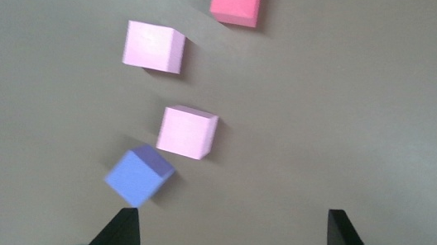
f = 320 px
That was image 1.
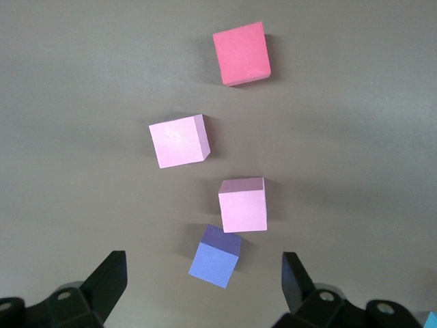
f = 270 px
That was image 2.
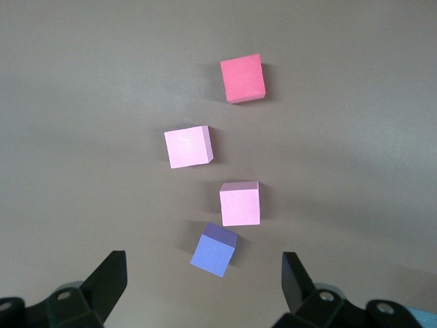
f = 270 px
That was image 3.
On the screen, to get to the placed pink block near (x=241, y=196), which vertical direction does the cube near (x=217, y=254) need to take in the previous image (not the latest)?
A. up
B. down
A.
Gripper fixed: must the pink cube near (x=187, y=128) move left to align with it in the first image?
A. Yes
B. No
B.
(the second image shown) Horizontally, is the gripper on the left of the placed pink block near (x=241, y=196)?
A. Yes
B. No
A.
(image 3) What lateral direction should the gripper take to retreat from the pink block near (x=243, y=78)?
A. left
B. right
A.
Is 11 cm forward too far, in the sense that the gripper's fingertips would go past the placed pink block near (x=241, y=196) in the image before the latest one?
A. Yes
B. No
B.
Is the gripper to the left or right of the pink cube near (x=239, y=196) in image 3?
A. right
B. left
B.
